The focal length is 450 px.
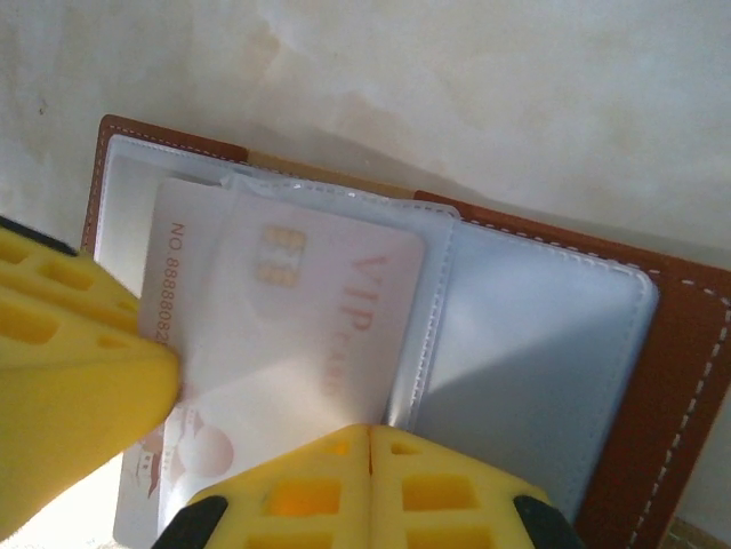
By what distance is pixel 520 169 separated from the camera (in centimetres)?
8.4

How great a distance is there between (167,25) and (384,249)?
0.10 m

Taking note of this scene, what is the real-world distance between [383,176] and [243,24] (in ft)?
0.19

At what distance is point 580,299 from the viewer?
7.4 centimetres

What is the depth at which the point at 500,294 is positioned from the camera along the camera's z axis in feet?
0.26

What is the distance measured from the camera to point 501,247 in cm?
7.9

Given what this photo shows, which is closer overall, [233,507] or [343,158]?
[233,507]

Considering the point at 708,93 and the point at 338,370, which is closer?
the point at 708,93

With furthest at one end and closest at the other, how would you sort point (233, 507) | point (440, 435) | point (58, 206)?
point (58, 206) > point (440, 435) > point (233, 507)

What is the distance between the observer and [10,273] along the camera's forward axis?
3.31 inches

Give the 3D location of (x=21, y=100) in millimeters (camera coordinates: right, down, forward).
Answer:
(-127, -66, 163)

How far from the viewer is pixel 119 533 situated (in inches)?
4.32

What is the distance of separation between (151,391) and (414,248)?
59mm

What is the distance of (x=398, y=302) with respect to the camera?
0.09 meters

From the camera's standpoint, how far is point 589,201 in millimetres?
78

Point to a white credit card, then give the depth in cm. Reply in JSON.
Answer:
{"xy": [297, 320], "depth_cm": 9.1}

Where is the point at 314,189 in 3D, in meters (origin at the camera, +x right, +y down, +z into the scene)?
(-0.010, -0.018, 0.088)
